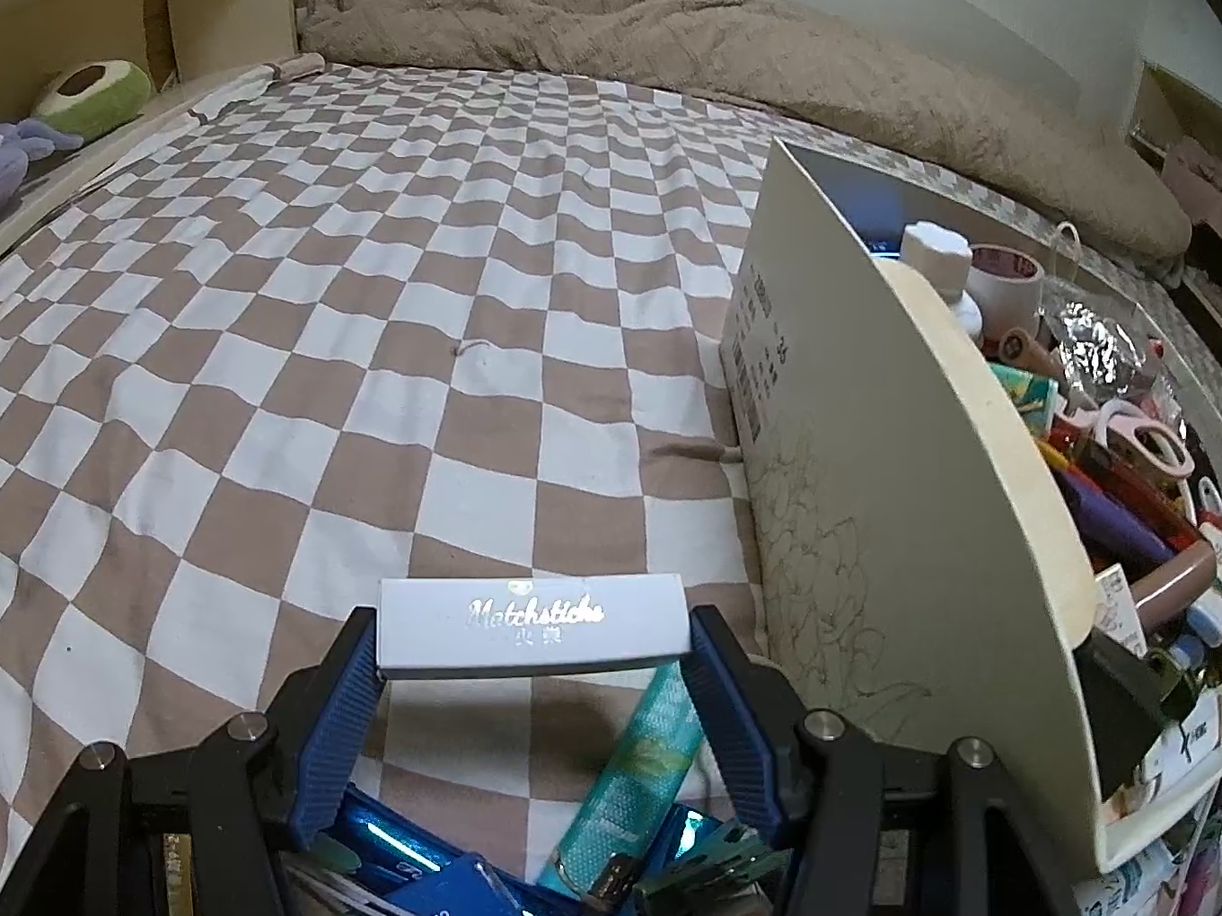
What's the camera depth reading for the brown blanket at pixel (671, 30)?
about 0.616 meters
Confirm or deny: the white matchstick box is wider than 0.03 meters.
no
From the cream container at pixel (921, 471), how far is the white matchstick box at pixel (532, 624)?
about 0.088 meters
